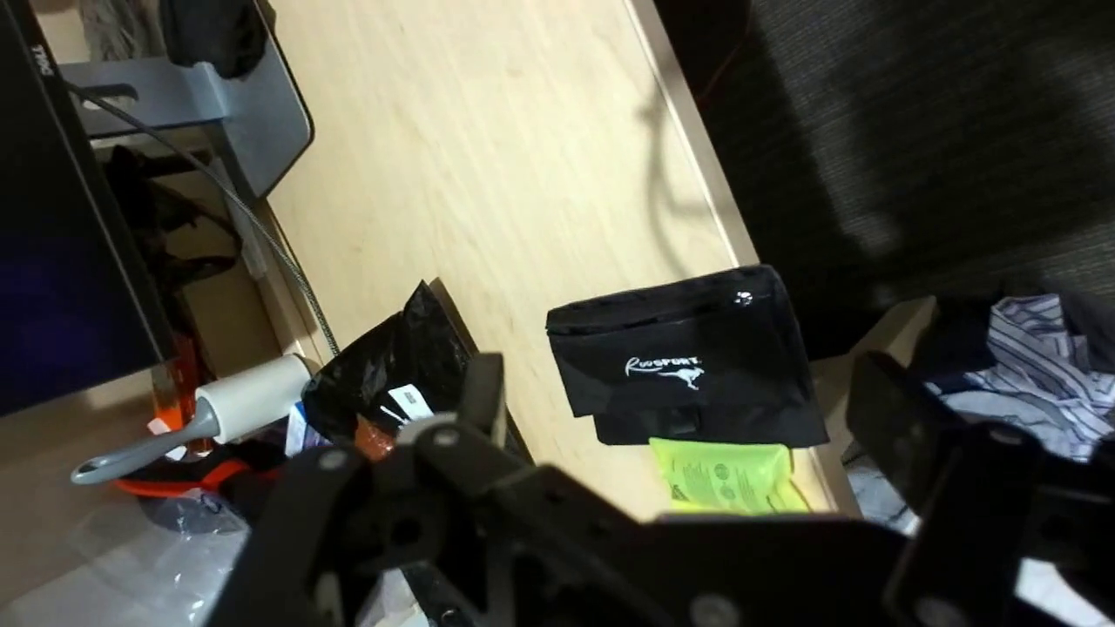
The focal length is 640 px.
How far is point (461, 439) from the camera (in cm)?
11.6
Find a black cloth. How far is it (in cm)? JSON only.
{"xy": [683, 326], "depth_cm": 35.6}
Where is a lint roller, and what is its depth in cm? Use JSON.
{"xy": [257, 397], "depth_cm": 69.1}
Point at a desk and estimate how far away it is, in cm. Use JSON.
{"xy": [487, 156], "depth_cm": 46.1}
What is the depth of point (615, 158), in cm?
38.7
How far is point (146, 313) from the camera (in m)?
0.557
